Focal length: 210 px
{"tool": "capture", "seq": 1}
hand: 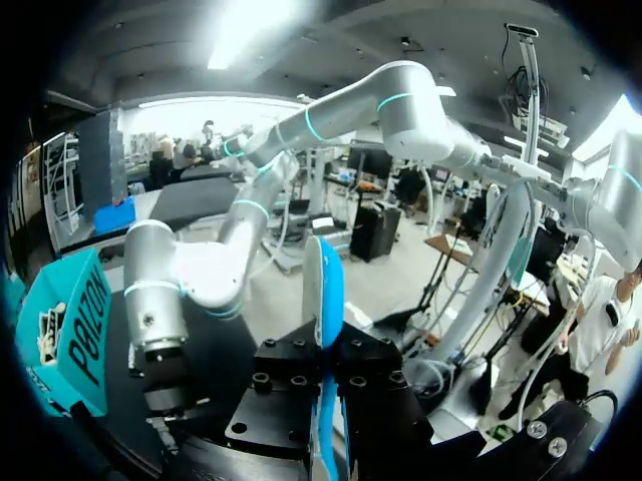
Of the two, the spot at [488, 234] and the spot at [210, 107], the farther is the spot at [210, 107].
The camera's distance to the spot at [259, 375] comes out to 2.6 in.
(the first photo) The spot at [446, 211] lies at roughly 138.3 in from the camera.
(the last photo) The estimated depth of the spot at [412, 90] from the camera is 10.2 in.
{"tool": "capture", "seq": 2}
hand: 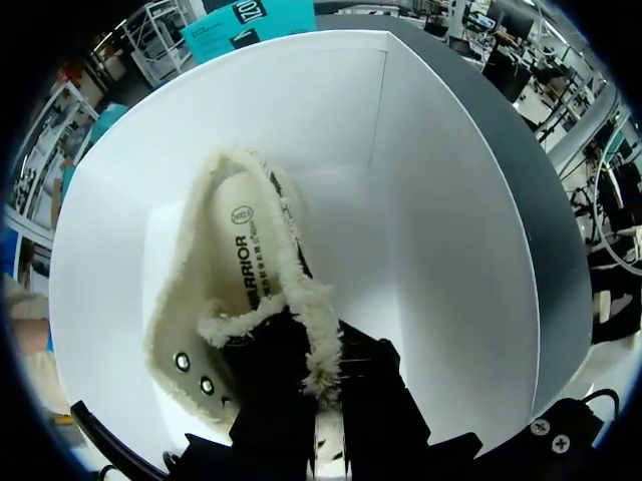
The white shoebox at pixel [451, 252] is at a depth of 3.3 in.
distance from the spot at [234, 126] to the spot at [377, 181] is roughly 5.3 in
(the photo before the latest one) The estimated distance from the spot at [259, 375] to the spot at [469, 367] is 45.7 in.
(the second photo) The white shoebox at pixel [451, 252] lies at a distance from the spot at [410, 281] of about 2.4 in.
